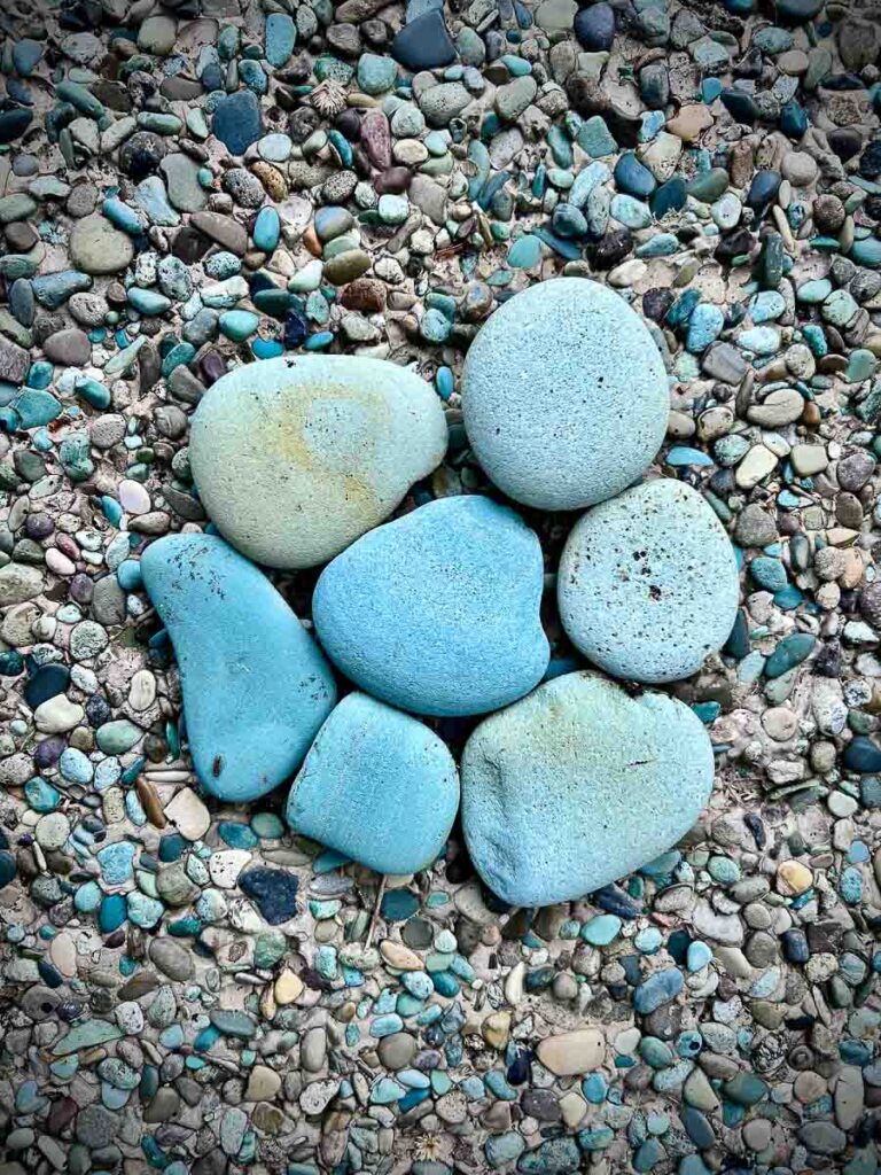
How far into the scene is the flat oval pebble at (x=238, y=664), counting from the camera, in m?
0.538
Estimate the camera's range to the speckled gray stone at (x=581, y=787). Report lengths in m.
0.542
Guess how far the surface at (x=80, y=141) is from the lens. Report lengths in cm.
55.3
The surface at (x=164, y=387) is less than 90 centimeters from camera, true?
Yep
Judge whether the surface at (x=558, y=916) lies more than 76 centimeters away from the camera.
Nope
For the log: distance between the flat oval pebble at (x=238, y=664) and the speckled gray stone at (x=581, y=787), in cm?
14.6
